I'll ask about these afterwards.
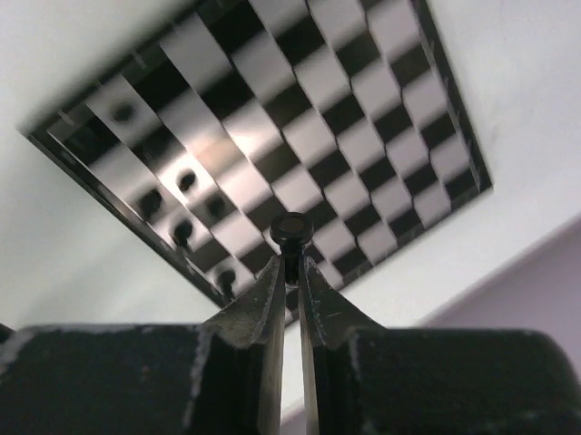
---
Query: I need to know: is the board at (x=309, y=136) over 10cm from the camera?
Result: Yes
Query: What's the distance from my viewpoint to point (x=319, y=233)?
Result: Roughly 32.3cm
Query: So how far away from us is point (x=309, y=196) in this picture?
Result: Roughly 30.3cm
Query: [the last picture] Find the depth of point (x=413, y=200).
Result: Roughly 33.0cm
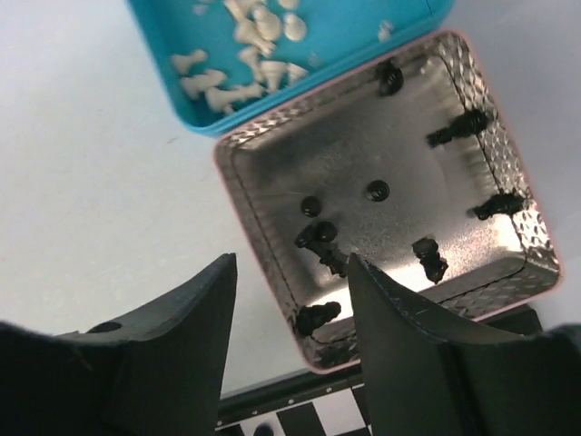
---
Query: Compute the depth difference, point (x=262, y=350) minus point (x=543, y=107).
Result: Roughly 4.7cm
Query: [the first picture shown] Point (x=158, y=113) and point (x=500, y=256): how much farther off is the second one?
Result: Roughly 16.5cm
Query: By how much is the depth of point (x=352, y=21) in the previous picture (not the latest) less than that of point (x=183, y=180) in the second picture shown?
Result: 4.0cm
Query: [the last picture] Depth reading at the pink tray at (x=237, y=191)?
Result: Roughly 25.6cm
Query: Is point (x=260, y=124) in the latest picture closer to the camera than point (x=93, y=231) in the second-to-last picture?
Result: Yes
